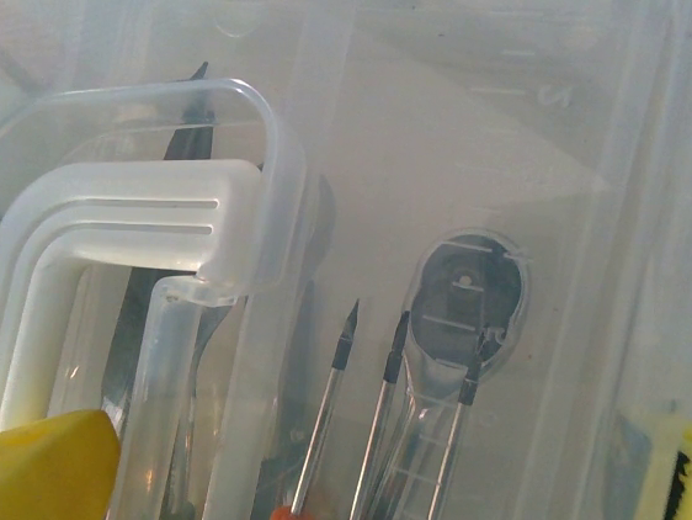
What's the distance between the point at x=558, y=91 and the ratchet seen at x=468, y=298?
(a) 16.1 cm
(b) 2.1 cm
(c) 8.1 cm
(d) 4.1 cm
c
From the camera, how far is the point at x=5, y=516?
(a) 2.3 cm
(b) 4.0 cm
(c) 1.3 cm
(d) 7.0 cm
d
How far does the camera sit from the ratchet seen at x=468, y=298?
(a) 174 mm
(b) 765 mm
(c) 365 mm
a
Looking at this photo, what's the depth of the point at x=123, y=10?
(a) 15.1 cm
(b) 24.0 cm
b
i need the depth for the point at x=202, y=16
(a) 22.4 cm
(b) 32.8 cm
a
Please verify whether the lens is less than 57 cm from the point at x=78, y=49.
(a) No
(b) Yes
b
